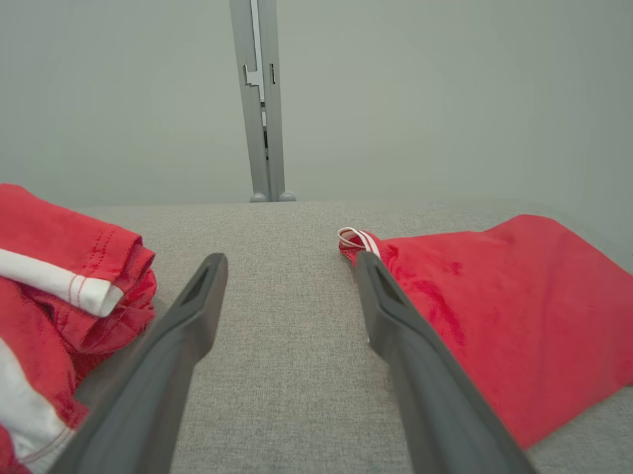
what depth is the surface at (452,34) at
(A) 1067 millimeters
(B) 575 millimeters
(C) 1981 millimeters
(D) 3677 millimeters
(B) 575 millimeters
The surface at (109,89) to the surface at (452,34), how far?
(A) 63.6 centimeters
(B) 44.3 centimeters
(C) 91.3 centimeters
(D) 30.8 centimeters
(A) 63.6 centimeters
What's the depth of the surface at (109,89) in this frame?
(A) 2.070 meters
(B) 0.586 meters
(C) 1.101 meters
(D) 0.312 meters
(B) 0.586 meters
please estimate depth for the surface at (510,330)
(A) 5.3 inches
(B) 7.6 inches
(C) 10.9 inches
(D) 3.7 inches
(B) 7.6 inches
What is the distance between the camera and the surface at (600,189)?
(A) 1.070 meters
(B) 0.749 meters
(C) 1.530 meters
(B) 0.749 meters
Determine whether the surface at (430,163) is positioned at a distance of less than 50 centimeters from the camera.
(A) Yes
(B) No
(B) No
